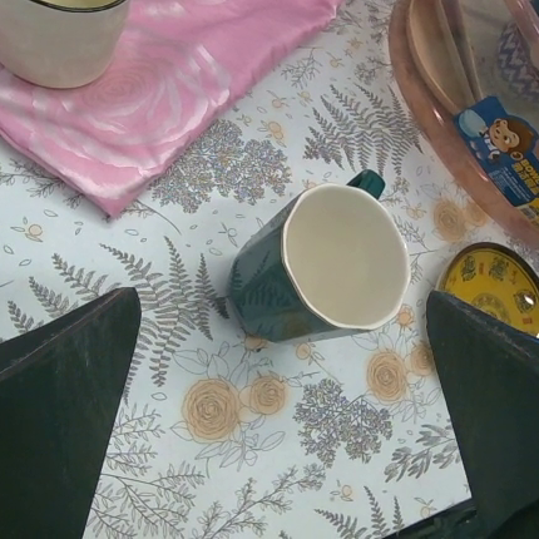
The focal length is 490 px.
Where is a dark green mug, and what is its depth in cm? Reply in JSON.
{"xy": [322, 272], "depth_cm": 27.3}
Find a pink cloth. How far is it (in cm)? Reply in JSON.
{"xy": [218, 13], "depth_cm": 40.7}
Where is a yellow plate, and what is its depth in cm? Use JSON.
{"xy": [486, 276], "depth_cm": 46.0}
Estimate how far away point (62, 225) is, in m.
0.311
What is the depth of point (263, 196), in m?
0.387
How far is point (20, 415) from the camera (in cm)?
8.5
